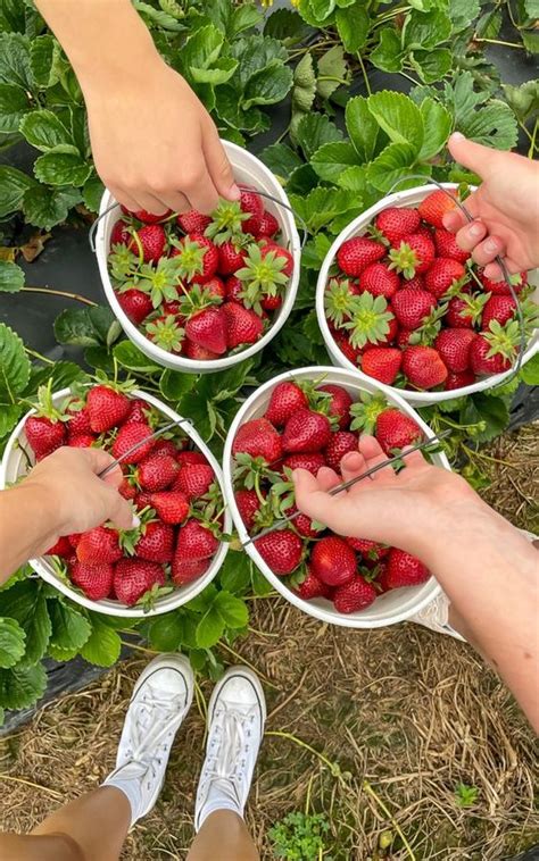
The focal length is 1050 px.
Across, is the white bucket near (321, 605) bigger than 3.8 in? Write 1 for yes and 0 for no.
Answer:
1
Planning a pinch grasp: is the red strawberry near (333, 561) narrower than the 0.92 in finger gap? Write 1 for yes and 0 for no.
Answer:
0
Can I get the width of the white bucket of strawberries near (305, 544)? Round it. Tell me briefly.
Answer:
Approximately 9 in.
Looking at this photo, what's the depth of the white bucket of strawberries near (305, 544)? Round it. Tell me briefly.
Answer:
Roughly 35 in.
